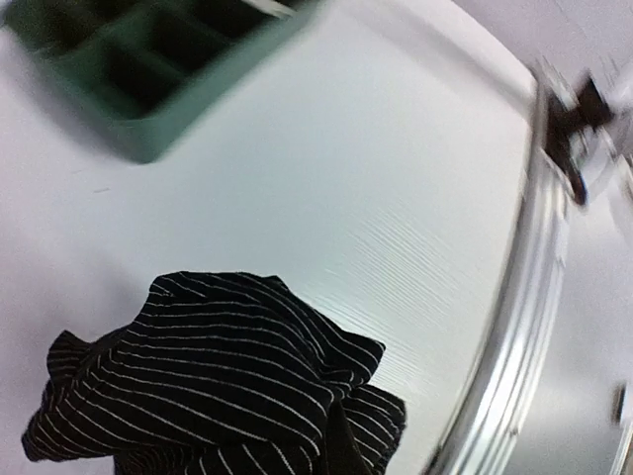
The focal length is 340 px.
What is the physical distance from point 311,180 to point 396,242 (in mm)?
104

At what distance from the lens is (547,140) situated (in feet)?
1.53

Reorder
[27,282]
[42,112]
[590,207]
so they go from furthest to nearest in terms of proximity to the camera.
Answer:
[590,207] → [42,112] → [27,282]

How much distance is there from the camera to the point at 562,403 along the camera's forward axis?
0.34 meters

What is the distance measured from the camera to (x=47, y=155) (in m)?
0.24

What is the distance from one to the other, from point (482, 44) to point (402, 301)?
20.28 inches

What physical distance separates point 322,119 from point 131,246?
0.734 ft

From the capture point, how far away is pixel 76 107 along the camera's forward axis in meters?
0.26

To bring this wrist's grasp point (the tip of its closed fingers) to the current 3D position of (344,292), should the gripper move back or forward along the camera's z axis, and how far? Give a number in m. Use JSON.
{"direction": "forward", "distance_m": 0.204}

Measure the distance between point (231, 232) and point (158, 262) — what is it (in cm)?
6.7

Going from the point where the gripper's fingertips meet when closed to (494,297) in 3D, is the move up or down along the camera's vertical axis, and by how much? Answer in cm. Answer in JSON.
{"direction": "down", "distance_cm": 2.3}

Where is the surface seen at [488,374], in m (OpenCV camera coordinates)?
(0.199, 0.157, 0.311)

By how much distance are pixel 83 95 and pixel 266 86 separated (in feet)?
0.60

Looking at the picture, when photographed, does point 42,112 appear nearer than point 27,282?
No

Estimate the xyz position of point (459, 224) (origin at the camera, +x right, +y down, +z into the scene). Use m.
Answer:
(0.175, -0.009, 0.362)

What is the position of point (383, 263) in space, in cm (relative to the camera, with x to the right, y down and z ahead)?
(7.3, 3.1, 31.7)

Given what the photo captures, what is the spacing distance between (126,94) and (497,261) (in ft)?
1.47

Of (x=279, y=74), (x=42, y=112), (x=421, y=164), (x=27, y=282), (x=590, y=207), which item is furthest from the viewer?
(x=590, y=207)

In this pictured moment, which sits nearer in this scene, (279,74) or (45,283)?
(45,283)

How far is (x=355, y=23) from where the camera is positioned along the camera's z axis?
400 millimetres

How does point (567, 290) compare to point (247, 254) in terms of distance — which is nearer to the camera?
point (247, 254)

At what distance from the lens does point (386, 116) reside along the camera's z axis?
0.37 meters

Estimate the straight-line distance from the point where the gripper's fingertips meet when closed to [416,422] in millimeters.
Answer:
260

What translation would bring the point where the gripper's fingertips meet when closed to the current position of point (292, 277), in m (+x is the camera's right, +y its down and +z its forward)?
(-0.012, -0.014, 0.193)

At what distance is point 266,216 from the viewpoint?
292 millimetres

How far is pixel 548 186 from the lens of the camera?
433mm

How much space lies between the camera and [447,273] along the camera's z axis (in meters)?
0.34
